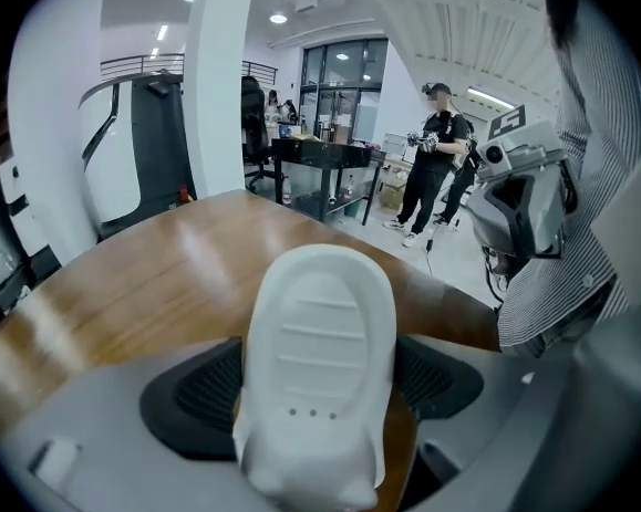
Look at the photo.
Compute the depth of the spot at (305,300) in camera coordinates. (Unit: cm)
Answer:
8.3
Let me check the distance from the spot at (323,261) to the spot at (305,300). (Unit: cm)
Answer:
2.3
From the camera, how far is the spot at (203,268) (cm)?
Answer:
18.2
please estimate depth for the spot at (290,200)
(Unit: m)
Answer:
1.365
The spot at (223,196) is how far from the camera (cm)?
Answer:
36.8
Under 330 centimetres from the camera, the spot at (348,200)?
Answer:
yes
